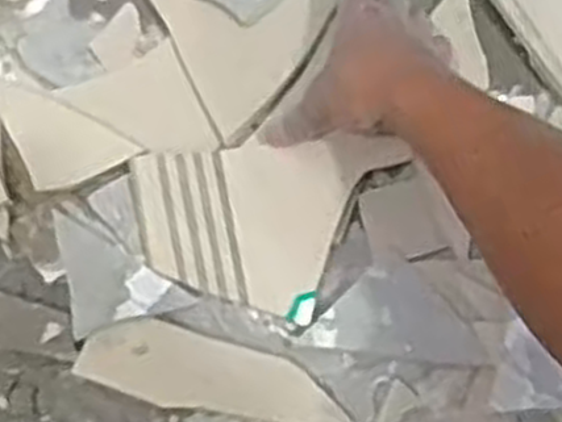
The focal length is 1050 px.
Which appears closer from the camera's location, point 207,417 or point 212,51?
point 207,417

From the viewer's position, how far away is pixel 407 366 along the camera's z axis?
26.73 inches

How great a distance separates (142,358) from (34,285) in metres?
0.091

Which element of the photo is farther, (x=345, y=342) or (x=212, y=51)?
(x=212, y=51)

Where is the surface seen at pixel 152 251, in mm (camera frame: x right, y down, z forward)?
(-85, 27, 692)

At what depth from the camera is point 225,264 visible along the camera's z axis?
686 millimetres

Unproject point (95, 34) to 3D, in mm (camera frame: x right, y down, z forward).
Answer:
(-135, -128, 769)

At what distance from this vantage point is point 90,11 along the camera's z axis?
0.775 m

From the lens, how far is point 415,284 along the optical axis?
67.9 cm

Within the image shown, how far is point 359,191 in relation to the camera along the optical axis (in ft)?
2.379

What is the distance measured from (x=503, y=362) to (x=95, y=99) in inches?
13.04

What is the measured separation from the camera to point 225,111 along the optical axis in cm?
72.2

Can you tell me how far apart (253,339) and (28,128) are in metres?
0.211

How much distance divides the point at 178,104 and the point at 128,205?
0.259ft

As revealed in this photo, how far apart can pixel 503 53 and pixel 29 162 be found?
0.340 metres

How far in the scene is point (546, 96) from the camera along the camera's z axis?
0.736 metres

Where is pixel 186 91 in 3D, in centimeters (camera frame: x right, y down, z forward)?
(-6.6, -8.3, 73.2)

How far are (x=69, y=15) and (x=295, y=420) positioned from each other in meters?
0.338

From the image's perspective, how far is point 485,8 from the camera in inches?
29.92

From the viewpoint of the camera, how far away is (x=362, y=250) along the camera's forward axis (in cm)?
70.0
